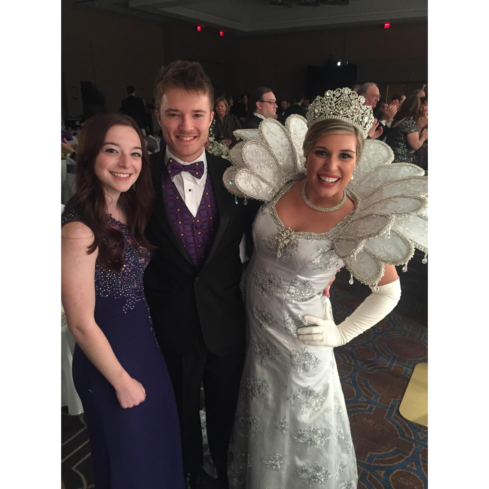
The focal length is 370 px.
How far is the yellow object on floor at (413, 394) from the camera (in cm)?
197.8
